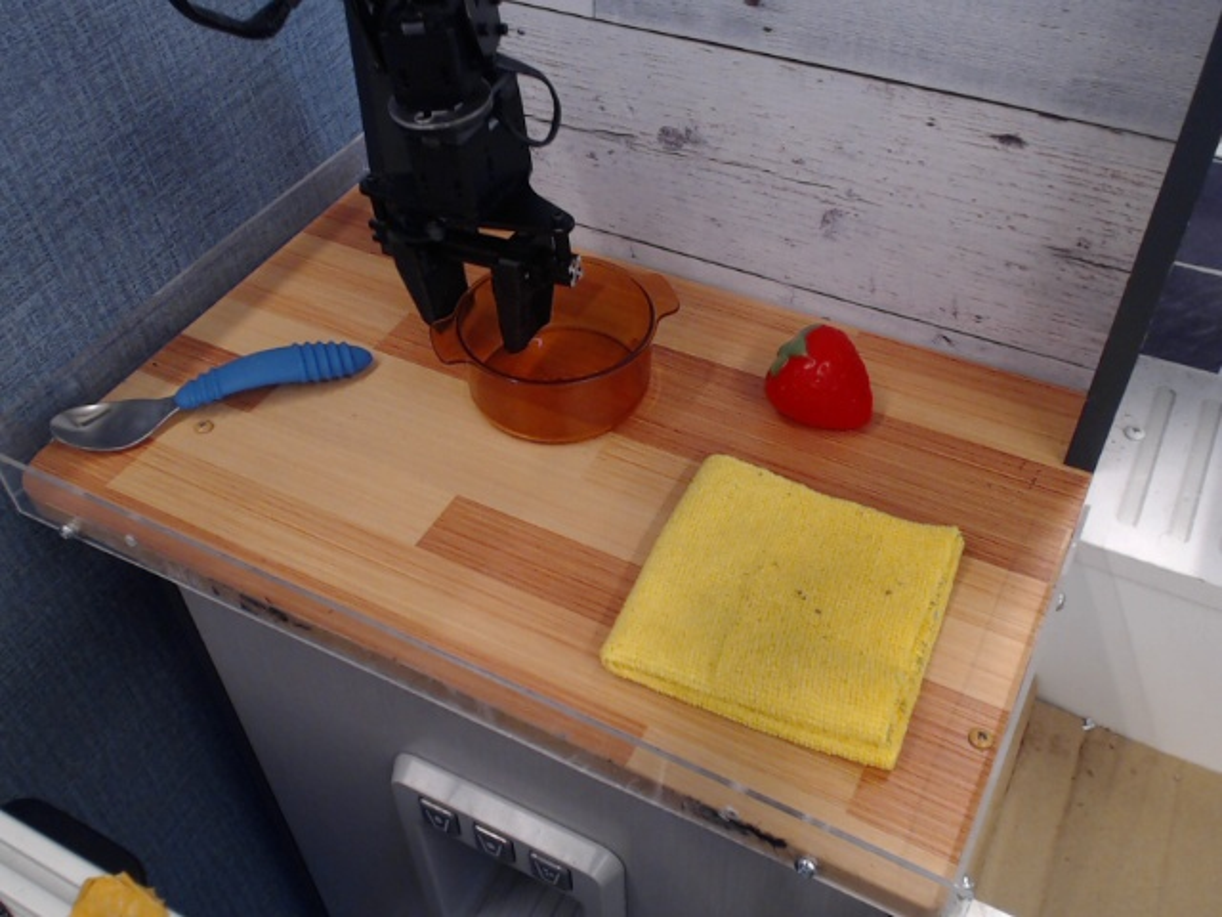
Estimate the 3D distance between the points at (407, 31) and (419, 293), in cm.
12.4
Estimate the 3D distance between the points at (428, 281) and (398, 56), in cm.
10.8
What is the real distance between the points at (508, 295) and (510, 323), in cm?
1.7
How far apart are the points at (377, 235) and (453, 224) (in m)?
0.057
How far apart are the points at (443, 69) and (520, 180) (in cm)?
6.9
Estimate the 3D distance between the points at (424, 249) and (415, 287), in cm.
2.1
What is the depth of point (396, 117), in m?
0.441
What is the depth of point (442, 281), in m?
0.518
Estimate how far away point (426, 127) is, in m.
0.435
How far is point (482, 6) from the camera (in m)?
0.427
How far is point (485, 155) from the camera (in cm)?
46.1
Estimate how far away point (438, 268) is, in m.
0.514
